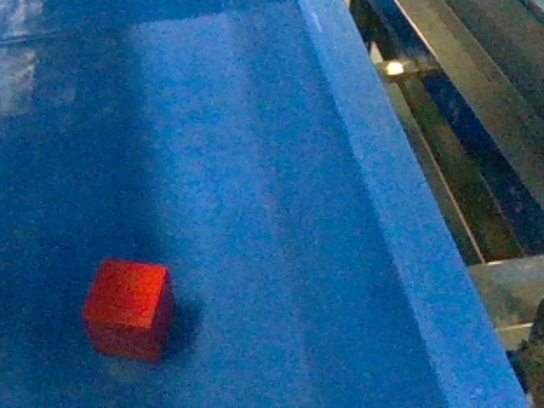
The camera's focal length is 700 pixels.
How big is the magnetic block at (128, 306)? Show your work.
Real size ≈ 4.9 cm
Endpoints: (121, 356), (135, 262)
Size in the image = √((135 − 121)² + (356 − 262)²) = 95 px
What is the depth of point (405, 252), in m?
0.182
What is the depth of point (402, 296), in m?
0.177
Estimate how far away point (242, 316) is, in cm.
36.3
